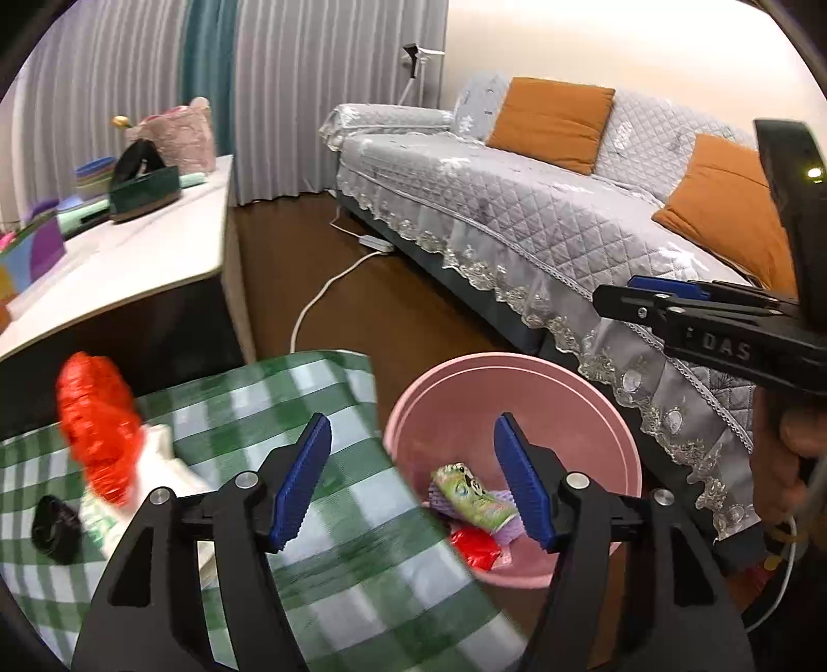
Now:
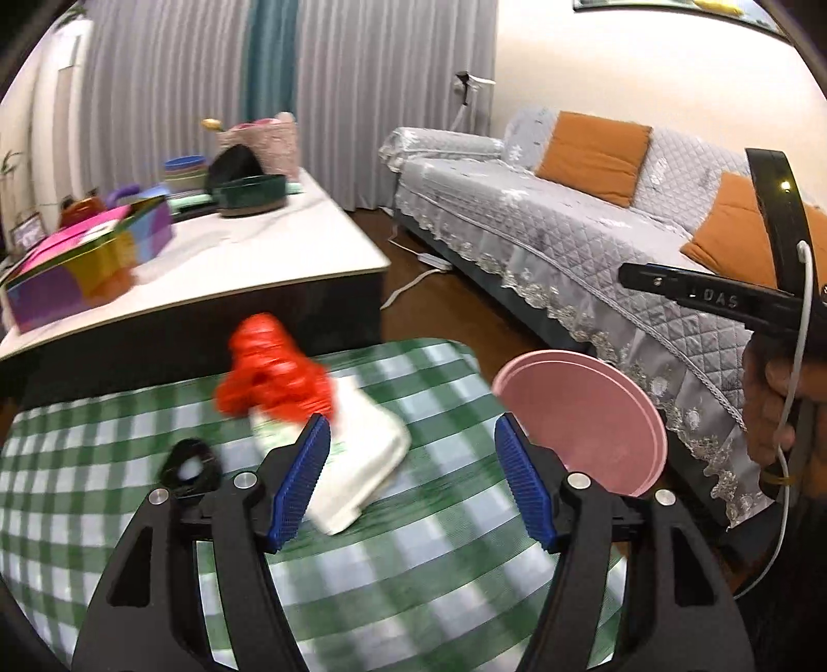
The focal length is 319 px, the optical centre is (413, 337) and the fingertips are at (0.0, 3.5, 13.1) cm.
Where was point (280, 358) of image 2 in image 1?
[82, 413]
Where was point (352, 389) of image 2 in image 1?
[155, 451]
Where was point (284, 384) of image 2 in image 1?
[85, 447]
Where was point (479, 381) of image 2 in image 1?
[359, 416]
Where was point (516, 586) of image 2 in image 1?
out of view
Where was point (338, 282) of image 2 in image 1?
[182, 292]
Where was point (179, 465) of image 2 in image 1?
[49, 522]
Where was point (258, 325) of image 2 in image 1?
[70, 370]
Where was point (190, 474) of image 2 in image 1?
[52, 534]
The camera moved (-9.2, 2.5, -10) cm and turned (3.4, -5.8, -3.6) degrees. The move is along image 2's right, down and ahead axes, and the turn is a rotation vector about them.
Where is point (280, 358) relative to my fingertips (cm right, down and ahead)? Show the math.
Same point in image 1: (82, 413)
Lens distortion: too large to triangulate
Depth: about 22.5 cm
Right of the camera: about -10.0 cm
Down from the camera: about 1.6 cm
From the fingertips = (right, down, depth) - fingertips = (-10.0, 1.6, 22.5) - (0.0, 3.5, 13.1) = (-10.0, -1.9, 9.4) cm
Would closing now pinch that exact spot? no
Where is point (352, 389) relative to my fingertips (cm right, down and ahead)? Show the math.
Same point in image 1: (155, 451)
Lens distortion: too large to triangulate
Depth: about 24.2 cm
Right of the camera: about -4.7 cm
Down from the camera: about 4.1 cm
From the fingertips = (right, down, depth) - fingertips = (-4.7, 4.1, 24.2) - (0.0, 3.5, 13.1) = (-4.7, 0.6, 11.1) cm
Would closing now pinch that exact spot? no
